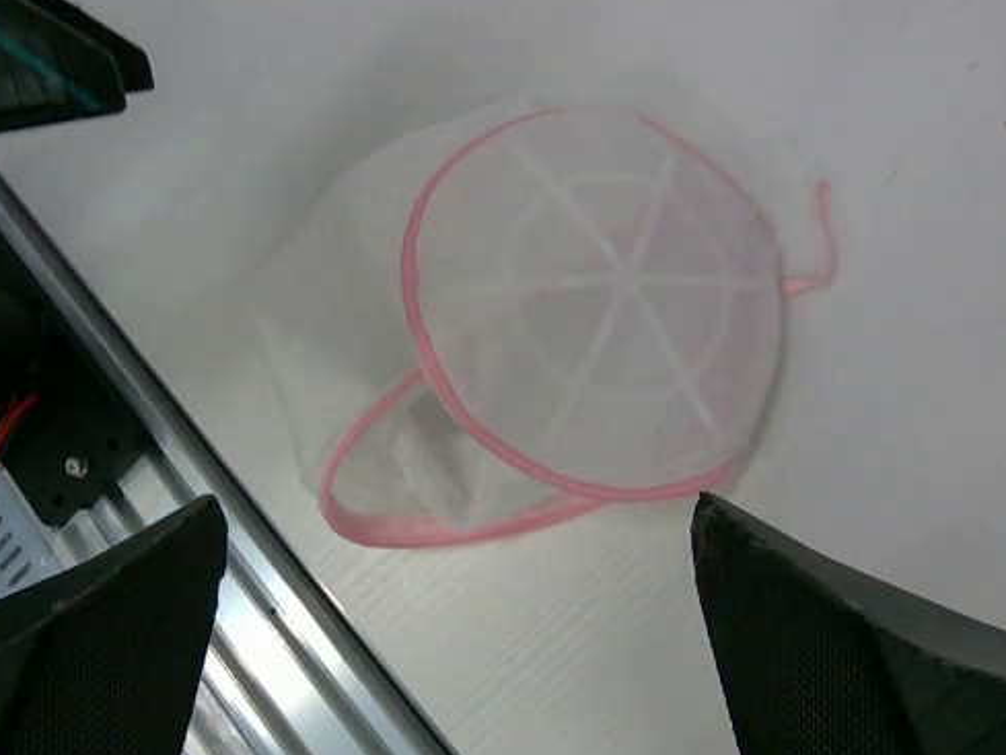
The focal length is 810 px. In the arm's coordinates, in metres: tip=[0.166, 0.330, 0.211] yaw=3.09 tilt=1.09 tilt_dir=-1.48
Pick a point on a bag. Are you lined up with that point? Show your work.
Bag: pixel (575, 340)
Spot straight below the gripper: (587, 547)
Gap right in the picture: about -0.002 m
Gap up in the picture: about 0.089 m
Picture right, in the arm's axes = (cos(yaw), sin(yaw)) = (cos(3.09), sin(3.09)) = (-0.999, 0.052)
Picture up, in the arm's axes = (-sin(yaw), cos(yaw)) = (-0.052, -0.999)
Move = gap right * picture right + gap up * picture up = -0.002 * (-0.999, 0.052) + 0.089 * (-0.052, -0.999) = (-0.003, -0.089) m
New position = tip + move = (0.166, 0.330) + (-0.003, -0.089) = (0.163, 0.241) m
Length of the move = sqrt((-0.003)^2 + (-0.089)^2) = 0.089 m
Lined up (within 0.02 m)? 0.089 >= 0.02, so no
